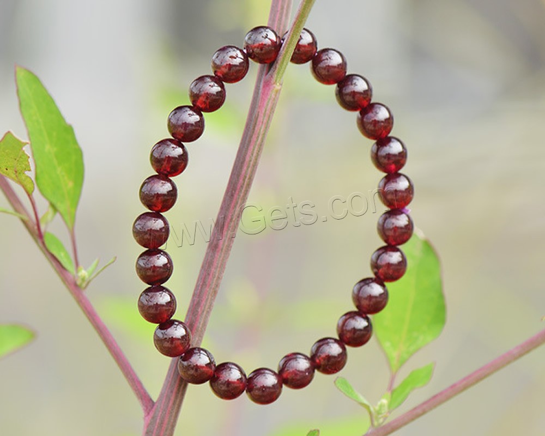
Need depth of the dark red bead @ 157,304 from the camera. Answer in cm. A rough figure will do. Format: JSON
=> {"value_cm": 23}
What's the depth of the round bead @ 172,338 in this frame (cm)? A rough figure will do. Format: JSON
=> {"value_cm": 22}
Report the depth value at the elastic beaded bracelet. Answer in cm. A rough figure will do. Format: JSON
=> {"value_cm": 23}
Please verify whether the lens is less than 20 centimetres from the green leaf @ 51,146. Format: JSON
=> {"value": false}
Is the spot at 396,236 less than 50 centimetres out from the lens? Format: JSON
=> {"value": true}
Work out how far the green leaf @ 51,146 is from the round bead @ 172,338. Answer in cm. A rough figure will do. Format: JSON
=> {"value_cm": 5}
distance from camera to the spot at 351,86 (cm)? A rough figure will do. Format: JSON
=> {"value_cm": 24}
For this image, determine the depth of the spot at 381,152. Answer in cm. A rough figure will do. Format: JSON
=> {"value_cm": 25}
